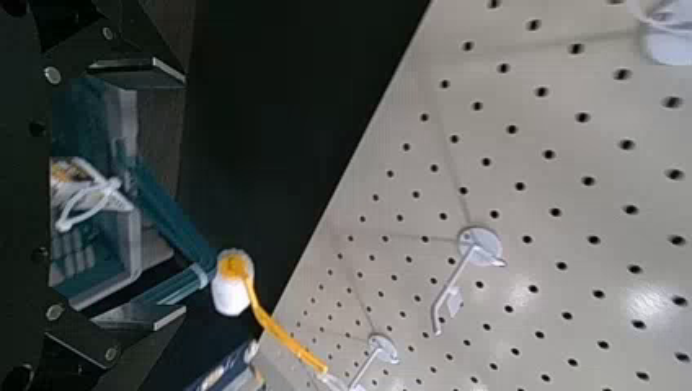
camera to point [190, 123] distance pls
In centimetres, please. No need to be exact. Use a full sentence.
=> In this image, the depth of point [190, 123] is roughly 48 cm.
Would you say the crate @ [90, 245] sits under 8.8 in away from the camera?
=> no
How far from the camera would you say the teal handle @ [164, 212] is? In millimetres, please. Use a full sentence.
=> The camera sees the teal handle @ [164, 212] at a depth of 270 mm.
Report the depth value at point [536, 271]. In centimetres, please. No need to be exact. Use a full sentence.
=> Measured from the camera, point [536, 271] is 26 cm away.
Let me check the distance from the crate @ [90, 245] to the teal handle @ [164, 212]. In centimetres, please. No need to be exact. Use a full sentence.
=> Measured point to point, the crate @ [90, 245] and the teal handle @ [164, 212] are 18 cm apart.
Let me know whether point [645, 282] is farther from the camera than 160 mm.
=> yes
